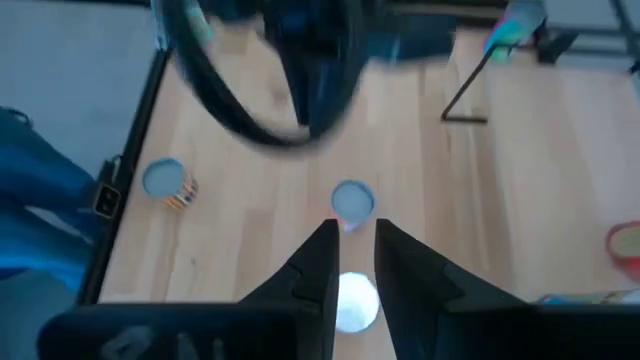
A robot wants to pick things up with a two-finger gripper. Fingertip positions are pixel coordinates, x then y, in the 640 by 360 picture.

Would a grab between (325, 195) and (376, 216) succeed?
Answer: Yes

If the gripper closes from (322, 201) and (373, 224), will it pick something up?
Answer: Yes

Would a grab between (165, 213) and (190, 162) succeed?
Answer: Yes

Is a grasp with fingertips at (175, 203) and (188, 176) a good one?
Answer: No

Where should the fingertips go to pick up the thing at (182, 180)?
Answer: [[151, 205], [191, 165]]

